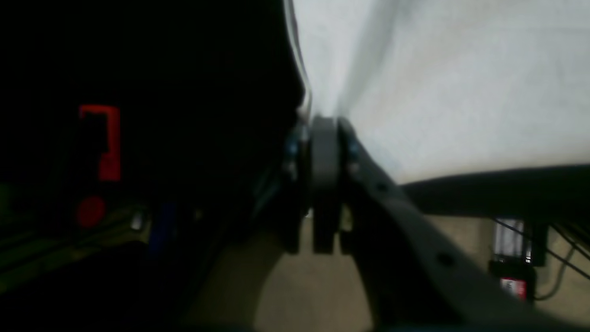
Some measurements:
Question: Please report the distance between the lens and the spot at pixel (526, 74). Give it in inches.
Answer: Roughly 5.7in.

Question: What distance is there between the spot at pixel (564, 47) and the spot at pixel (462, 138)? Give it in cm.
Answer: Roughly 6.4cm.

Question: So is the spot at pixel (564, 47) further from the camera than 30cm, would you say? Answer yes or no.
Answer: No.

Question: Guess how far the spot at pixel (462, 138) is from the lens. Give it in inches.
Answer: Roughly 5.8in.

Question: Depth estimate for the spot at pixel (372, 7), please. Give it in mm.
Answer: Roughly 144mm.

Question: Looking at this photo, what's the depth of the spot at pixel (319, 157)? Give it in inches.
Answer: Roughly 4.1in.

